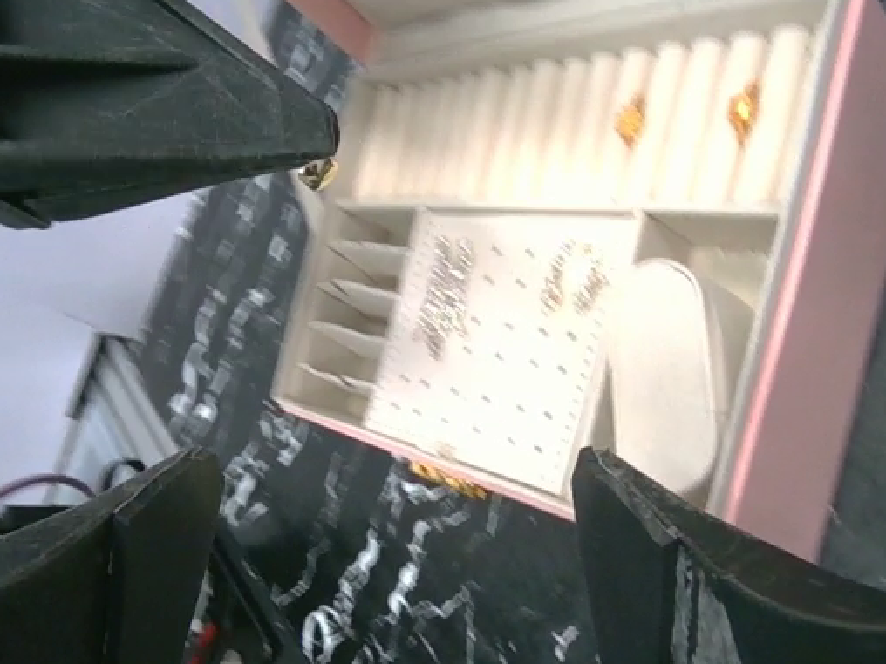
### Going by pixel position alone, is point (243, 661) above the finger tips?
no

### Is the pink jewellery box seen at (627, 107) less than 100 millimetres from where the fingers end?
no

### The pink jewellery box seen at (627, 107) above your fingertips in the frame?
yes

